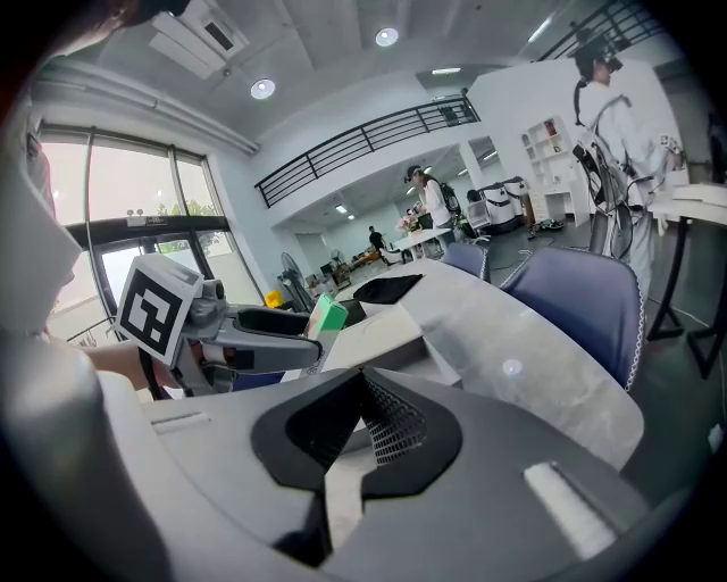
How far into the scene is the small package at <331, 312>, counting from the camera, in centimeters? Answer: That's 16.4 cm.
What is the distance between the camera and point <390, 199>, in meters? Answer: Around 5.309 m.
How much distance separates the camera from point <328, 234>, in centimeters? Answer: Maybe 572.2 cm.
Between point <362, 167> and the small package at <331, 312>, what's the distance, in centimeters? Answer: They're about 425.2 cm apart.
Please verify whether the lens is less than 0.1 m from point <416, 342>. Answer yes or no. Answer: no
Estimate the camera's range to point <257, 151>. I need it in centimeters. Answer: It's roughly 340.7 cm from the lens.
